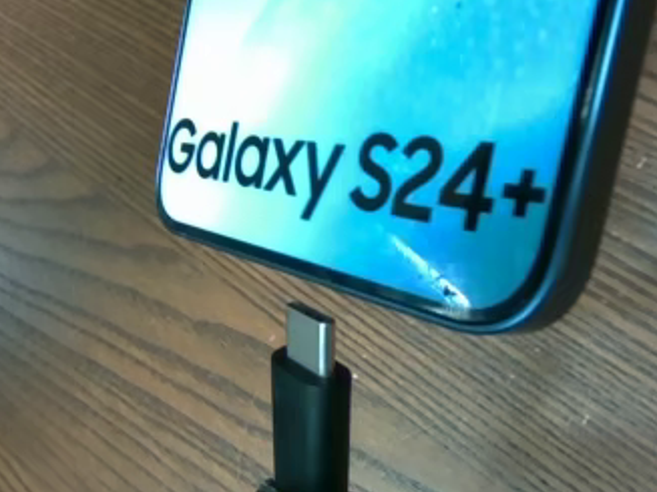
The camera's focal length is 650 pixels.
closest to lens, the spot at pixel (451, 167) or the spot at pixel (463, 378): the spot at pixel (451, 167)
distance from camera to the spot at pixel (47, 348): 27.1cm
d(the spot at pixel (9, 131), the spot at pixel (451, 167)): 28.2cm
dist the spot at pixel (47, 348) to the spot at pixel (463, 378): 17.8cm
the spot at pixel (613, 171) z distance from camera: 6.2cm
3D distance between the spot at pixel (29, 141) and the spot at pixel (613, 171): 28.1cm
